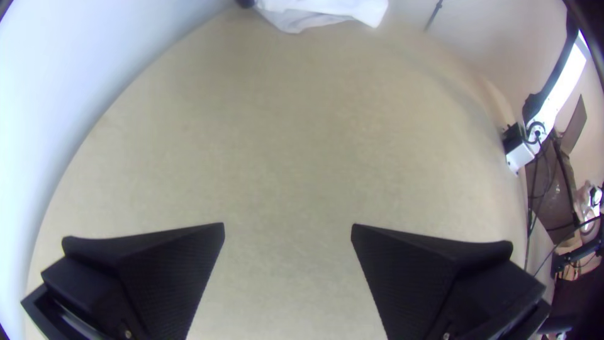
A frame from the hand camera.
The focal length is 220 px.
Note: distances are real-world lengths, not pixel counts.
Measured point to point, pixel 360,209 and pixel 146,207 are 22.5 centimeters apart.
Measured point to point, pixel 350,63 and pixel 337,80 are 5.4 centimeters apart.
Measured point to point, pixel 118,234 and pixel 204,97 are 19.6 centimeters apart.
